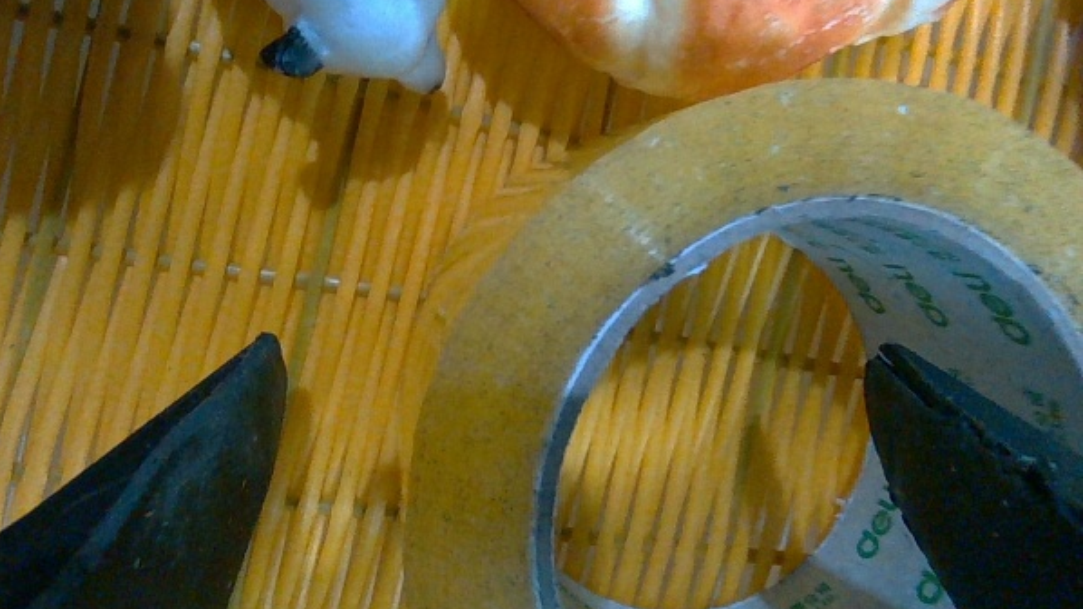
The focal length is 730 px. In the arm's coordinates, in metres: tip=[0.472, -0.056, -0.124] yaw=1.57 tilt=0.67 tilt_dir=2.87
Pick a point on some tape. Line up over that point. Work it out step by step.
Tape: at (506, 365)
Where the gripper would land: (565, 365)
Offset right in the picture ≈ -0.012 m
Offset up in the picture ≈ 0.001 m
Picture right, in the arm's axes = (cos(yaw), sin(yaw)) = (cos(1.57), sin(1.57)) = (0.001, 1.000)
Picture up, in the arm's axes = (-sin(yaw), cos(yaw)) = (-1.000, 0.001)
Move = offset right · picture right + offset up · picture up = -0.012 · (0.001, 1.000) + 0.001 · (-1.000, 0.001) = (-0.001, -0.012) m
New position = tip + move = (0.472, -0.056) + (-0.001, -0.012) = (0.471, -0.068) m
Distance to move = √((-0.001)² + (-0.012)²) = 0.012 m
Lined up to begin with (within 0.02 m)? 0.012 < 0.02, so yes
